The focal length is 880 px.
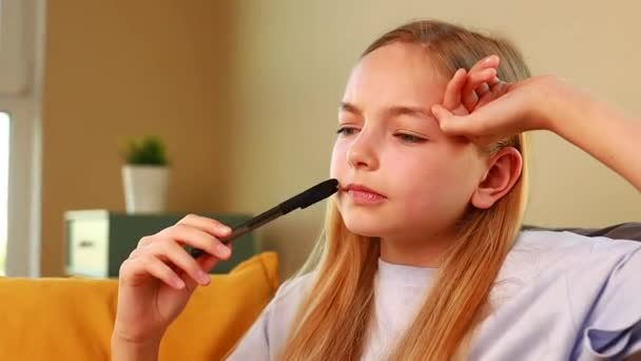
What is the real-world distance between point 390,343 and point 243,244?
4.96 feet

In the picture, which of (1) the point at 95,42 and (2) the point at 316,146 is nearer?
(2) the point at 316,146

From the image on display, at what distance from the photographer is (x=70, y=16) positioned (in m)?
2.79

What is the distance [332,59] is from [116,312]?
1246 millimetres

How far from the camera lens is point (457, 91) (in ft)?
3.19

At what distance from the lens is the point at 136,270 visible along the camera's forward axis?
103cm

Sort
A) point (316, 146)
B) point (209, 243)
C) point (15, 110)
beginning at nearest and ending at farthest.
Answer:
point (209, 243) → point (316, 146) → point (15, 110)

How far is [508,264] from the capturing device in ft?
3.38

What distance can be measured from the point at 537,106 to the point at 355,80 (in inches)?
9.5

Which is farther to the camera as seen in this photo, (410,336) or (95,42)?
(95,42)

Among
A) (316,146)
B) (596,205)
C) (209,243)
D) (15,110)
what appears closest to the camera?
(209,243)

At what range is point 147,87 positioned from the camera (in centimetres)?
291

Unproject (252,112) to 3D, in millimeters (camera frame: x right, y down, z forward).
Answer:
(-214, -214, 2768)

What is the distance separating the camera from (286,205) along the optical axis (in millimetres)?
976

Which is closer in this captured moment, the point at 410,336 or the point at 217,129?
the point at 410,336

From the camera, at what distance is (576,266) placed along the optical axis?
3.14ft

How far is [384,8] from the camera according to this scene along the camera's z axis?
6.75ft

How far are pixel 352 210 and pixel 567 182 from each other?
66 centimetres

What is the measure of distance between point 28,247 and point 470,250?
2.10 m

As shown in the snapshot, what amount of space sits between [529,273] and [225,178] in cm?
204

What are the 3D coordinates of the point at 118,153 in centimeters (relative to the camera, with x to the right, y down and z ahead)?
(-66, -9, 286)

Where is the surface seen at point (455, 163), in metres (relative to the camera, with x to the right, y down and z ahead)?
(0.15, -0.02, 1.00)

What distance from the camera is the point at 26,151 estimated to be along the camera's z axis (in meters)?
2.83
